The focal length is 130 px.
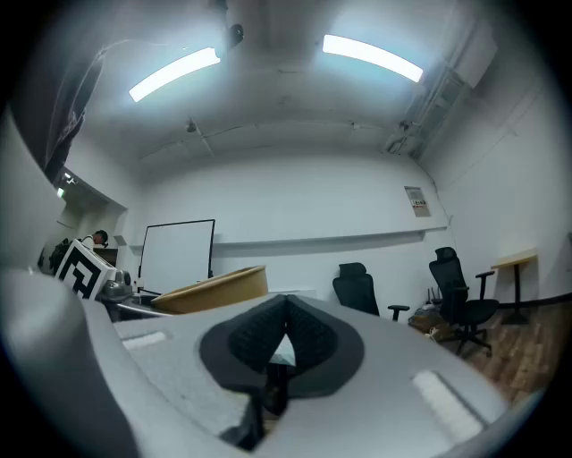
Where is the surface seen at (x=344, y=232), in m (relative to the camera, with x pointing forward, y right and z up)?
(1.538, 0.688, -0.043)

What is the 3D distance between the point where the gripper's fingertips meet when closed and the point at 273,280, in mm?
1508

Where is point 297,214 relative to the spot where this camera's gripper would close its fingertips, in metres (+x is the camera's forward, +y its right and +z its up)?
(1.512, 0.132, 0.226)

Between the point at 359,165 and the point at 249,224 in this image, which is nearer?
the point at 249,224

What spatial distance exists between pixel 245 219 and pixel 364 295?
1.636 meters

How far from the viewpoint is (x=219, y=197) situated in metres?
1.719

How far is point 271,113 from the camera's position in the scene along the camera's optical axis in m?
1.595

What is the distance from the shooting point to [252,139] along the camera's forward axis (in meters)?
1.873

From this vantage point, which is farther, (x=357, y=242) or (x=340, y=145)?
(x=340, y=145)

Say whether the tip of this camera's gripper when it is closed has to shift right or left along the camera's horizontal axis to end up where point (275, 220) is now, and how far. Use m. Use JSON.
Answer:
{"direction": "left", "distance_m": 0.125}

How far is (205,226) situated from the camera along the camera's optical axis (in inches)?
55.41

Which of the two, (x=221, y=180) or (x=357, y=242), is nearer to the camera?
(x=357, y=242)

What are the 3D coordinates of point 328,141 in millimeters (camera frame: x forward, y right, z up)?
(1980, 695, 1450)

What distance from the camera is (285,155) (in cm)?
194.2

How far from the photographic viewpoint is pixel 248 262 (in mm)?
1571

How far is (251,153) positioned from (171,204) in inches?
59.65

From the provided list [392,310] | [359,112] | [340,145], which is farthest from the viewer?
[340,145]

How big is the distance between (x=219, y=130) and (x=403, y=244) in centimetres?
315.0

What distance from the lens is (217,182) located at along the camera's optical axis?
180.8 centimetres

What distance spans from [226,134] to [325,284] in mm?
2501

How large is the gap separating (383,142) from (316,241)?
7.212 ft

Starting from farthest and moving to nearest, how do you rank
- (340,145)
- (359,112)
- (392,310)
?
1. (340,145)
2. (359,112)
3. (392,310)

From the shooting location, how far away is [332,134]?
6.066ft

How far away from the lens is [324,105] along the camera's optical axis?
4.925 feet

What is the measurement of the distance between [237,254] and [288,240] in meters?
0.661

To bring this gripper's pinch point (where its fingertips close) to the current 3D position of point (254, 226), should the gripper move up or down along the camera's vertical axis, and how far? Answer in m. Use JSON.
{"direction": "up", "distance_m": 0.074}

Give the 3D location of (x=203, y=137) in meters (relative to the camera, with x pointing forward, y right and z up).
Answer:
(1.611, -1.254, 1.371)
